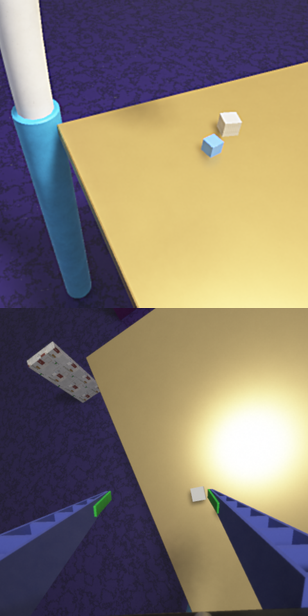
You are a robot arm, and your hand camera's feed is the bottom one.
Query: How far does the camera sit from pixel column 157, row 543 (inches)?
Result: Close to 48.6 in.
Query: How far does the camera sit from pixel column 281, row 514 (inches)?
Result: Close to 13.8 in.
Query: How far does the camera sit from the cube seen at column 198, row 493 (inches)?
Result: Close to 15.7 in.
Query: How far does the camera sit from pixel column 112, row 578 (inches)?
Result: Close to 51.9 in.
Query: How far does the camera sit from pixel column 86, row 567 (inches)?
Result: Close to 55.7 in.
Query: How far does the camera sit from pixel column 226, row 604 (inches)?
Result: Close to 14.4 in.
